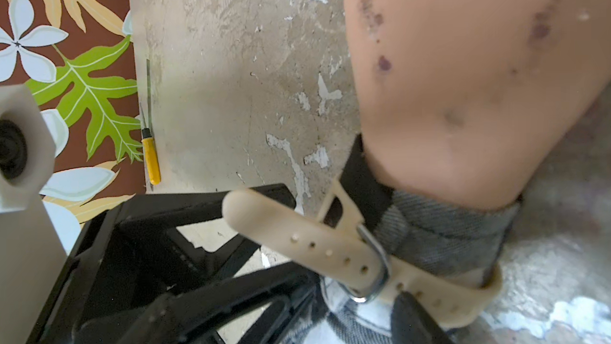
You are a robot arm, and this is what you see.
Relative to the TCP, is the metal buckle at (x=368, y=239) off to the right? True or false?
true
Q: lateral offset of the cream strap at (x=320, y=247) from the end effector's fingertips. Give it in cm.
It comes to 1.1 cm right.
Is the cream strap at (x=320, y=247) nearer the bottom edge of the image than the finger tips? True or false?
False.
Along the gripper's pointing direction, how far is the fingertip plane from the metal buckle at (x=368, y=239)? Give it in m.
Around 0.011 m to go.
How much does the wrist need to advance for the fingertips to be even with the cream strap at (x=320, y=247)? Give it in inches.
0.3 in ahead.
